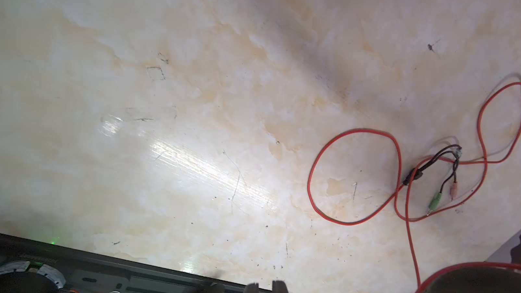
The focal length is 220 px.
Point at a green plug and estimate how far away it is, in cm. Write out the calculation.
Pixel: (436, 200)
Edge pixels: (428, 215), (440, 192)
Apparent size = √((440 − 428)² + (215 − 192)²) = 26 px
Physical size ≈ 4.6 cm
Depth = focal length × physical size / apparent size = 220 × 4.6 / 26 = 38.9 cm
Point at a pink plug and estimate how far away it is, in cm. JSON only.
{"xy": [455, 185], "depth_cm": 38.1}
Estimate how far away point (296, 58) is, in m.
0.228
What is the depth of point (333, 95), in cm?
25.6
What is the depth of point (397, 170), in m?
0.337
